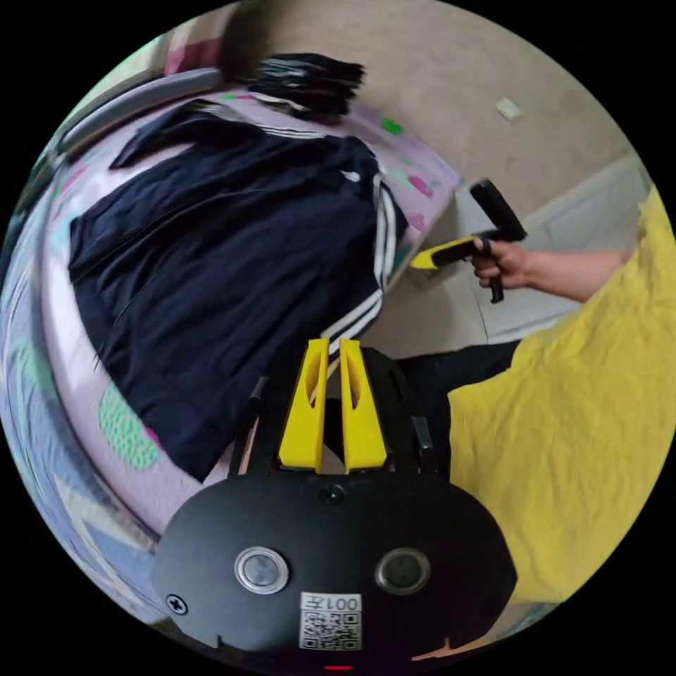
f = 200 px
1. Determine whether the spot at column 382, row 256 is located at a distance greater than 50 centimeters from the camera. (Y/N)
N.
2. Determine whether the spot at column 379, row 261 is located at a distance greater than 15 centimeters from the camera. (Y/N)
Y.
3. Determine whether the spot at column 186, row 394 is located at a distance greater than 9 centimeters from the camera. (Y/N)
Y.
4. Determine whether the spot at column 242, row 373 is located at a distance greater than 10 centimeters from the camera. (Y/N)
Y.
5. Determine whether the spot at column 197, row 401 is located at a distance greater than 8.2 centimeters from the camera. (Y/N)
Y.
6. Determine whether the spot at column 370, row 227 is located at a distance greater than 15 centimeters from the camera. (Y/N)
Y.
